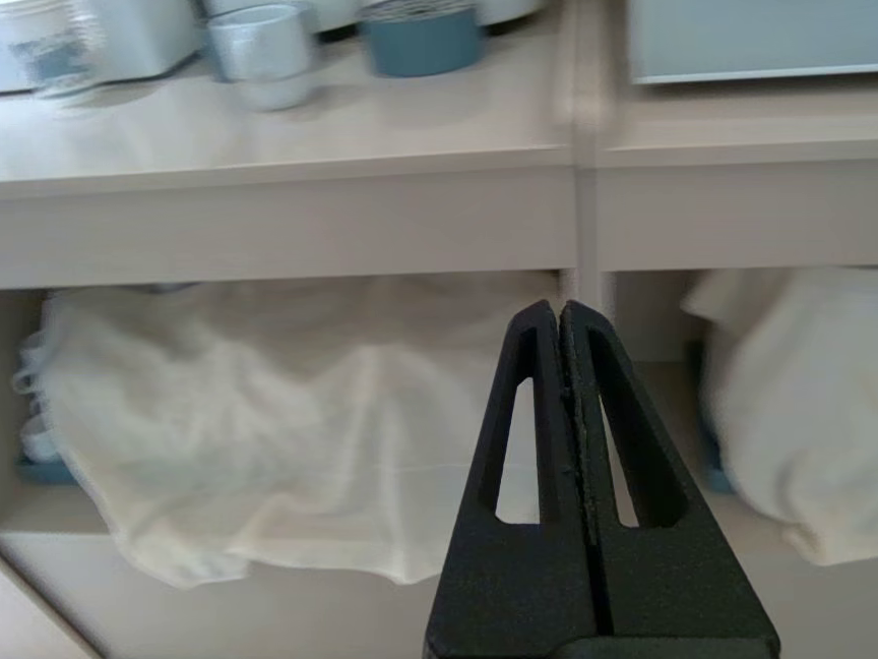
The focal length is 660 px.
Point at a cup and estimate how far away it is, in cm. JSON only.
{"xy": [264, 56], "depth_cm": 54.8}
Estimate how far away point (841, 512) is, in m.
0.73
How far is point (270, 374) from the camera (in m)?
0.78
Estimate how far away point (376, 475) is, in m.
0.79
